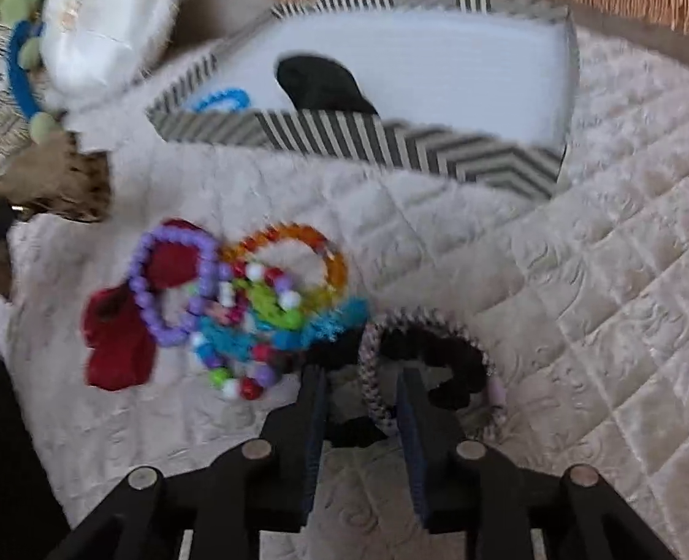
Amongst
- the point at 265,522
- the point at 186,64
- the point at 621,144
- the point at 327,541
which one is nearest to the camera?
the point at 265,522

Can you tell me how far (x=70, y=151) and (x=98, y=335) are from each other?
0.103 meters

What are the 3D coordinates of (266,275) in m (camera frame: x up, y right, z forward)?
(0.002, -0.036, 0.173)

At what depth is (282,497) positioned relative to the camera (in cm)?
6.8

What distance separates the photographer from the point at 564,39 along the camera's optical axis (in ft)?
0.765

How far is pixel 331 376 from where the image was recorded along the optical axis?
15.3cm

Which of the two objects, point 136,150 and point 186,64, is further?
point 186,64

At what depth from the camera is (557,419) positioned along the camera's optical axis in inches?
4.75

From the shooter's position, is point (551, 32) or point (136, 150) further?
point (136, 150)

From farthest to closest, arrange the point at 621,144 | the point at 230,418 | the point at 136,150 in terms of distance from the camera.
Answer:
the point at 136,150
the point at 621,144
the point at 230,418

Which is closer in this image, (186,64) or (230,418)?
(230,418)

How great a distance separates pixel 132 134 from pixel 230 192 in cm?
23.4

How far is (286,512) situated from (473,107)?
0.246 meters

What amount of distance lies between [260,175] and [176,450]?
0.177 m

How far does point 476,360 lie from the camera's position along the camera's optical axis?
0.120m

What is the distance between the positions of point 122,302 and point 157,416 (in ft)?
0.226

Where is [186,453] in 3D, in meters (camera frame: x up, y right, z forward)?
(-0.078, -0.072, 0.147)

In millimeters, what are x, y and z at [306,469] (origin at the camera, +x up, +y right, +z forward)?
(-43, -9, 77)

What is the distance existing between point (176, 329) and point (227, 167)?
0.451ft

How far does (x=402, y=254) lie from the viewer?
180 mm

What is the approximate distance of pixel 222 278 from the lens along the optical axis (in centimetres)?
17.8

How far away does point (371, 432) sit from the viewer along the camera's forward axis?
0.419ft

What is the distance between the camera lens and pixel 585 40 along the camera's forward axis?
0.844 feet
